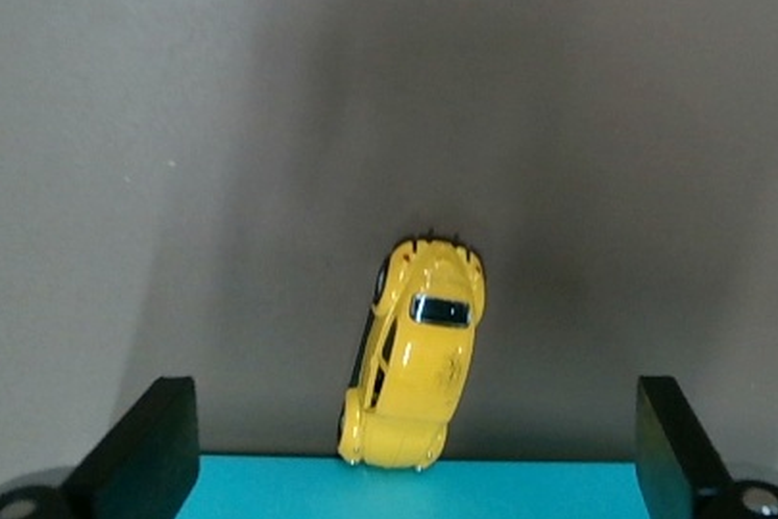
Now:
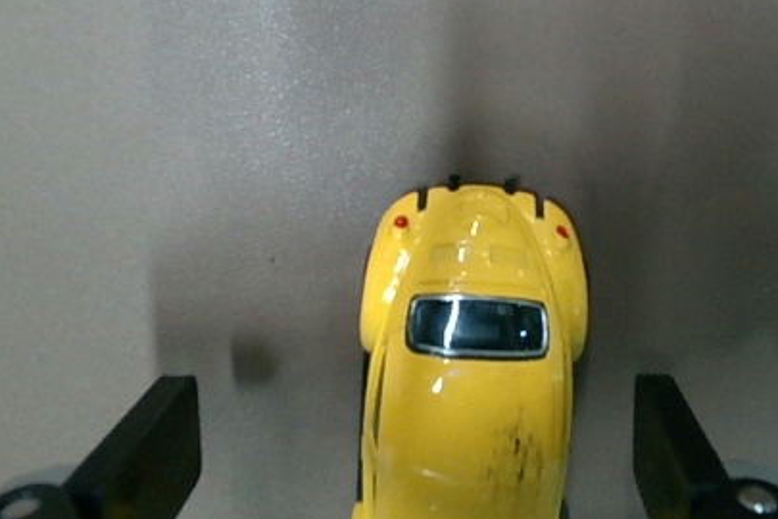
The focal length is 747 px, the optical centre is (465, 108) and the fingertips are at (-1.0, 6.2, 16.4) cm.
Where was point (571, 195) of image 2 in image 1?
[484, 250]
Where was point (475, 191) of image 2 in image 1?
[440, 244]
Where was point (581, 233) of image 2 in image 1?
[485, 270]
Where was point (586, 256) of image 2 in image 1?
[487, 280]
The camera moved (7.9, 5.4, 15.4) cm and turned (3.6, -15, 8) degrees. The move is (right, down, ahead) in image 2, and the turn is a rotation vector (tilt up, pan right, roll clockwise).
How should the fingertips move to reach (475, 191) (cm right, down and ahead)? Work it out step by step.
Same point in image 1: (440, 244)
Lens distortion: small
Without the rotation = (440, 244) rotated by (-3.6, 15, -8) degrees = (663, 286)
Disparity in x = 663 − 475 = 188 px
Pixels from centre = 663 − 465 = 198 px
Depth = (focal length × move right − pixels from centre × move ahead) / disparity = (747 × 7.9 − 198 × 15.4) / 188 = (5901.3 − 3049.2) / 188 = 2852.1 / 188 = 15.2 cm
Right of the camera = (x − centre x) × depth / focal length = (475 − 465) × 15.2 / 747 = 0.2 cm
Down from the camera = (y − centre y) × depth / focal length = (191 − 108) × 15.2 / 747 = 1.7 cm
From the fingertips = (right, down, depth) − fingertips = (0.2, 1.7, 15.2) − (-1.0, 6.2, 16.4) = (1.2, -4.5, -1.2) cm
Between the fingers? no
